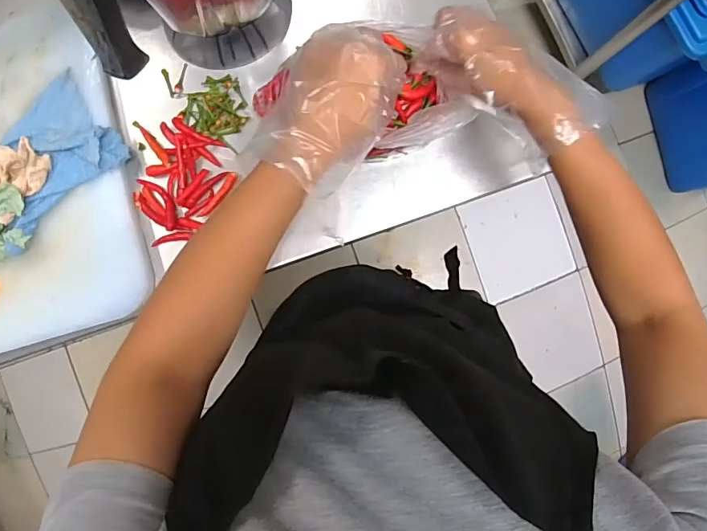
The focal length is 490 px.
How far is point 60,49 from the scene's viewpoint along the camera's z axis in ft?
1.445

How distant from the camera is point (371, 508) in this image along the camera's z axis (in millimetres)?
231

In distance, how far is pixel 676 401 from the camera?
0.856 feet

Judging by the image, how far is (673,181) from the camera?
4.595 ft

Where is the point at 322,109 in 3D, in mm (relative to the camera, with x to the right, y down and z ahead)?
(-21, -115, 351)

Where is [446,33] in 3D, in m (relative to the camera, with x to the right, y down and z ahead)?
(0.083, -0.196, 0.381)

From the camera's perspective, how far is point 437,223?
1.362 meters

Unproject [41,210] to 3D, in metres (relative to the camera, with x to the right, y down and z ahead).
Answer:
(-0.320, -0.056, 0.434)

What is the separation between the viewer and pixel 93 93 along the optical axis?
1.456 ft

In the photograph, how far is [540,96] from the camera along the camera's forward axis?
35.1cm

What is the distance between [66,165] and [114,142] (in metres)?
0.059

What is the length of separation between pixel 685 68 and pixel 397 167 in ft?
4.190

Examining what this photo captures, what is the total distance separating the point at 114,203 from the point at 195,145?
10.2cm

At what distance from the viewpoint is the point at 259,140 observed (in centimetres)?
35.5

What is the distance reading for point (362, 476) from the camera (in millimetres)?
249

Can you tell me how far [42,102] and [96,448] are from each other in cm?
40.0
